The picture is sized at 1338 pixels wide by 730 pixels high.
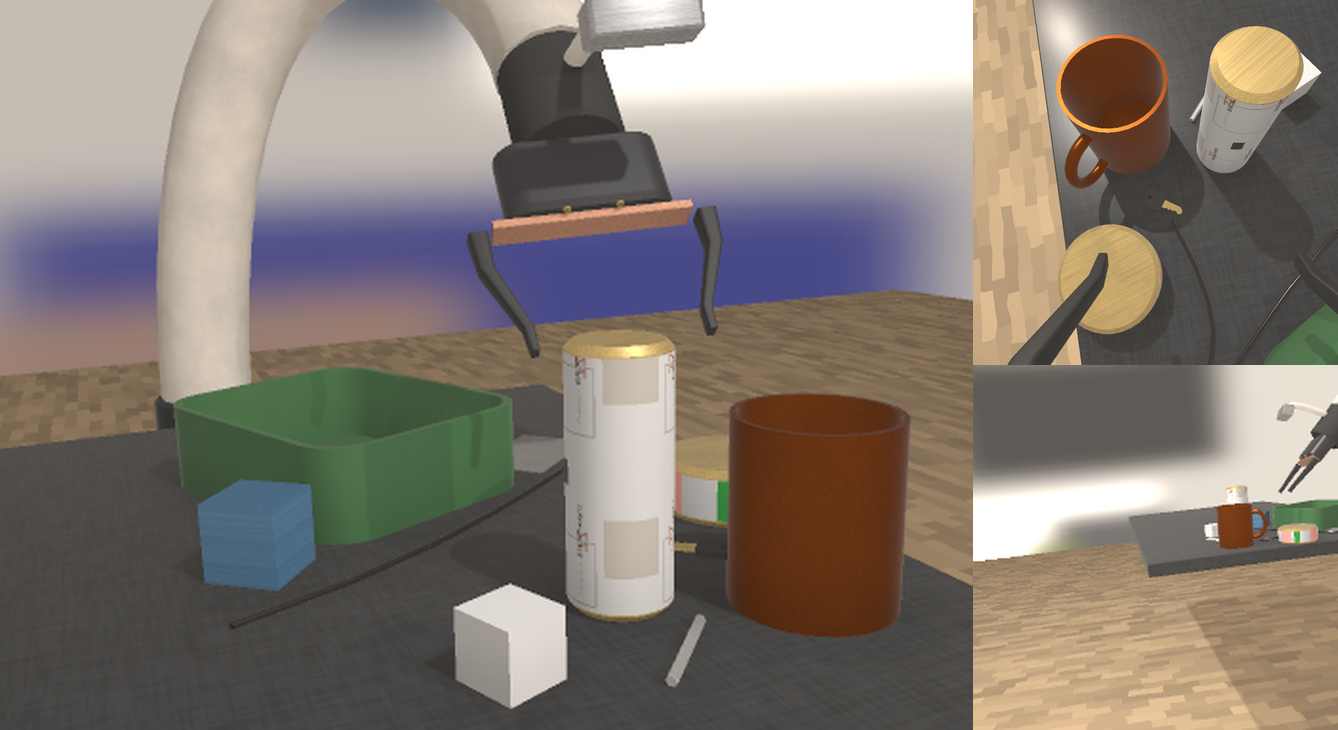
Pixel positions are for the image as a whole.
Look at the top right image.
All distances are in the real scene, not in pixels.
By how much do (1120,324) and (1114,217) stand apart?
95 mm

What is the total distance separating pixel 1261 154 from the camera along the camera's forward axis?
290 millimetres

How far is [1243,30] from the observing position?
172 millimetres

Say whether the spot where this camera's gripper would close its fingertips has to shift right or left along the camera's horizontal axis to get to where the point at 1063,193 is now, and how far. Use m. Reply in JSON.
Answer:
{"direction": "left", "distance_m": 0.117}

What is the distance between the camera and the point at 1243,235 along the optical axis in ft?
0.887

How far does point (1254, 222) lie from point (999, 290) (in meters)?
0.946

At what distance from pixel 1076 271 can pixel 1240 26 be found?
1.024 ft

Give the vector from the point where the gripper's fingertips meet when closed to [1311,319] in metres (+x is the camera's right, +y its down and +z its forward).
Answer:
(0.104, 0.071, 0.083)

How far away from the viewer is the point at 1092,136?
216mm

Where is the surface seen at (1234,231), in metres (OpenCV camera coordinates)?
(0.073, 0.045, 0.272)

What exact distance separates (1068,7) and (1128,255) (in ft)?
1.017

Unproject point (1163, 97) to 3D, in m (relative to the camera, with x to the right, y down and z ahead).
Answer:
(0.006, -0.060, 0.208)

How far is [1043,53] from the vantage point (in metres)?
0.343

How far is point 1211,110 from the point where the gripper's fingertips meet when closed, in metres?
0.097

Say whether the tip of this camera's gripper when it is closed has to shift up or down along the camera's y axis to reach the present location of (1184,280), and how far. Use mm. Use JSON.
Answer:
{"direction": "down", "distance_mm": 46}

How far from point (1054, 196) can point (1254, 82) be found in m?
0.952

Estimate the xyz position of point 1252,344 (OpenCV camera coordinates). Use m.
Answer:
(0.080, 0.134, 0.242)

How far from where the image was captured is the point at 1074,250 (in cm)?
24.2

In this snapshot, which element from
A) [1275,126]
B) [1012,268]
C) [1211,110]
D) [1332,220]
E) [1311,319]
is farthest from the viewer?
[1012,268]

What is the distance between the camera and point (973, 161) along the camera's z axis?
107.7 cm

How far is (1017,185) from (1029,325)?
1.518 ft

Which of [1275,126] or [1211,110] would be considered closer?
[1211,110]

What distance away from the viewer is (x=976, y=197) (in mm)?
1037

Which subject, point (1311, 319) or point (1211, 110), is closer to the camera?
point (1211, 110)

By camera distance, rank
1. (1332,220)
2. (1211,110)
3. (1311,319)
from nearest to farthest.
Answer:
(1211,110), (1311,319), (1332,220)

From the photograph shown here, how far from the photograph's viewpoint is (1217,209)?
0.279 metres
